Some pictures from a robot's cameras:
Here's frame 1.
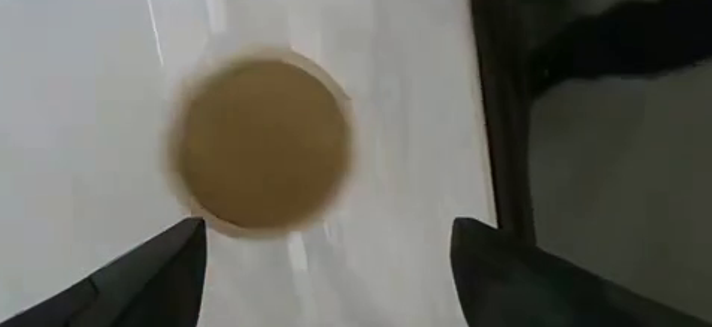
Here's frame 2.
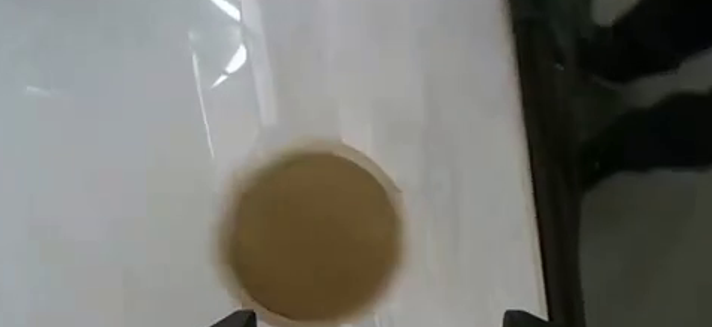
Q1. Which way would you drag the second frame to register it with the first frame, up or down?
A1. Up

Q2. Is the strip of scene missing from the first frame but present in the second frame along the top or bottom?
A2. Top

